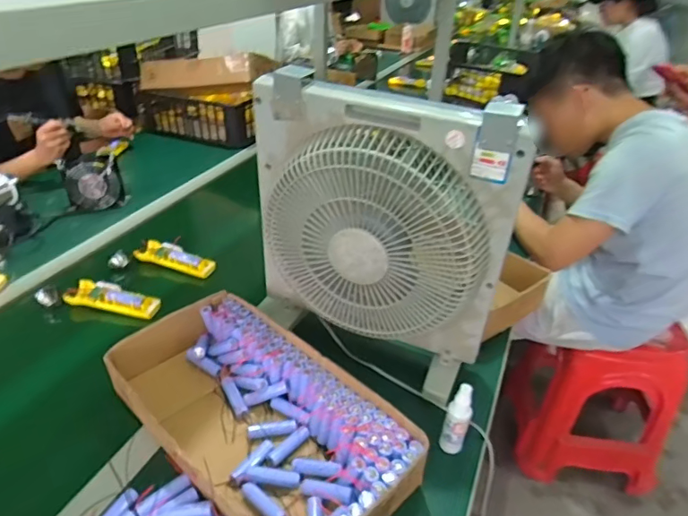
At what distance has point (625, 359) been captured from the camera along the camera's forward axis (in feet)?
4.291

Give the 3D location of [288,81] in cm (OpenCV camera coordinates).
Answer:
(-7.2, -22.6, 64.0)

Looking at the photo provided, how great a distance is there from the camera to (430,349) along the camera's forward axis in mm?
805

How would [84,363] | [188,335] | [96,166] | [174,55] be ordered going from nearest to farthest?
[188,335], [84,363], [96,166], [174,55]

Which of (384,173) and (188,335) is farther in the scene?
(188,335)

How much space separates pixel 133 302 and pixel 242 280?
803 millimetres

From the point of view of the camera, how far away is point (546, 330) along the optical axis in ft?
4.314

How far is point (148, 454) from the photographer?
2.149 ft

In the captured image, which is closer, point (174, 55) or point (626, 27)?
point (174, 55)

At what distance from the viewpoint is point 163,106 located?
1638 mm

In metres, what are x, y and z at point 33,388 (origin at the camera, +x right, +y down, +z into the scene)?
(-0.540, 0.227, 0.871)

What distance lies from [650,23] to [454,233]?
2.260 meters

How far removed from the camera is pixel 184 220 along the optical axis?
1711 millimetres

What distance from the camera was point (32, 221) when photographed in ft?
3.587

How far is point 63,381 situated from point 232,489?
469mm

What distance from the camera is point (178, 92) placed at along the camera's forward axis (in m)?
1.634

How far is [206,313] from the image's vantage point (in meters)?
0.792

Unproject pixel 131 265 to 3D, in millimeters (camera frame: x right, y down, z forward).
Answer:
(-434, 16, 1022)

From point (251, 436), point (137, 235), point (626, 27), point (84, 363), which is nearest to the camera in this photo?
point (251, 436)

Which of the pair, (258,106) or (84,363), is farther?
(84,363)

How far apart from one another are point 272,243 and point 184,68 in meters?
1.052

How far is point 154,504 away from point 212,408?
0.161 meters

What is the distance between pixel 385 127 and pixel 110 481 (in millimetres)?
541
